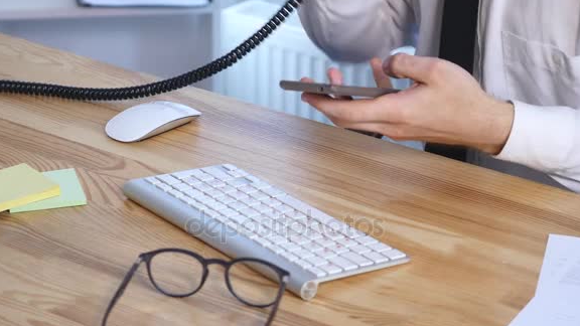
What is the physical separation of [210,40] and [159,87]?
1.27 metres

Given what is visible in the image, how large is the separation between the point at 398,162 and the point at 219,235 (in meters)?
0.30

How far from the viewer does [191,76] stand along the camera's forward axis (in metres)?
1.20

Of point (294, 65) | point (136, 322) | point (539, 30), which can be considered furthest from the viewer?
point (294, 65)

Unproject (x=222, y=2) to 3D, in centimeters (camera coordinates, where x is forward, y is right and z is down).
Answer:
(238, -19, -45)

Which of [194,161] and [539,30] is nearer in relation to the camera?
[194,161]

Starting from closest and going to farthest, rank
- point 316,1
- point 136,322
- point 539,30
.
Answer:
point 136,322, point 539,30, point 316,1

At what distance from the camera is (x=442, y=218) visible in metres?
0.90

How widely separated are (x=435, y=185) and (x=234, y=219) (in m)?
0.27

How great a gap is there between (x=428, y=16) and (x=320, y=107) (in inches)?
18.5

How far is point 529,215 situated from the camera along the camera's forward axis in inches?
35.9

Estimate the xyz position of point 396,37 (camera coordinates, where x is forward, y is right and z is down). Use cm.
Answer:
(157, 20, -23)

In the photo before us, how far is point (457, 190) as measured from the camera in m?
0.96

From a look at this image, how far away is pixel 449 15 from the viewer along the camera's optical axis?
1291mm

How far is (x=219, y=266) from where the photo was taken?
30.4 inches

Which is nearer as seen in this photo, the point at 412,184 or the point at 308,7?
the point at 412,184

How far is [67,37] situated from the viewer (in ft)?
7.68

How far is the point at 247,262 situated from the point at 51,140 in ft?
1.35

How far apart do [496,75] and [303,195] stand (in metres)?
0.50

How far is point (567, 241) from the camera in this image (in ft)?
2.82

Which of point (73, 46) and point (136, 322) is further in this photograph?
point (73, 46)

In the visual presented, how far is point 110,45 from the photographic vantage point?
2399mm

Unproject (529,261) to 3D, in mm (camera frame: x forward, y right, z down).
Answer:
(819, 230, 94)
